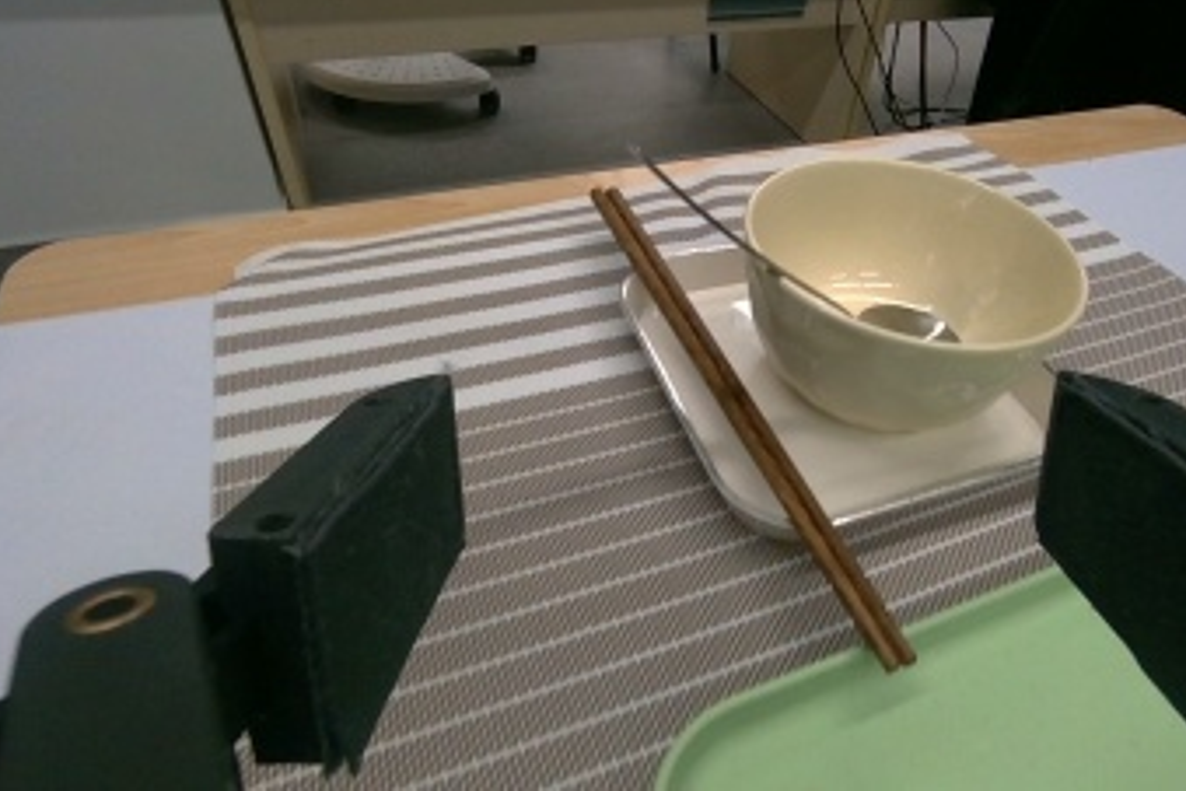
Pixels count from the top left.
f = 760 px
Input: Looking at the bowl at column 890, row 232, how wide is it?
[a] 4 in
[b] 9 in
[c] 2 in
Output: a
Input: For my depth test, please say which of the white dish at column 876, row 470 and the bowl at column 890, row 232 is the farther object.
[a] the bowl
[b] the white dish
Output: a
